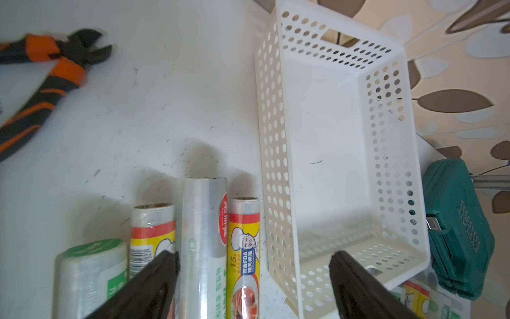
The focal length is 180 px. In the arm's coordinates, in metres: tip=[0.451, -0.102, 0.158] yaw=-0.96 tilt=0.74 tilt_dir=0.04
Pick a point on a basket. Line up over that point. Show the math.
Basket: at (273, 137)
Spot straight below the gripper: (211, 223)
Error right in the image ≈ 0.071 m
Error up in the image ≈ 0.089 m
Image right, in the arm's axes = (cos(yaw), sin(yaw)) = (cos(-0.96), sin(-0.96)) = (0.574, -0.819)
Image up, in the arm's axes = (-sin(yaw), cos(yaw)) = (0.819, 0.574)
Move = error right * image right + error up * image up = 0.071 * (0.574, -0.819) + 0.089 * (0.819, 0.574) = (0.114, -0.007) m
Target = tip + move = (0.451, -0.102) + (0.114, -0.007) = (0.565, -0.109) m
Distance to move = sqrt(0.114^2 + (-0.007)^2) = 0.114 m
Already lined up (within 0.02 m)? 0.114 >= 0.02, so no
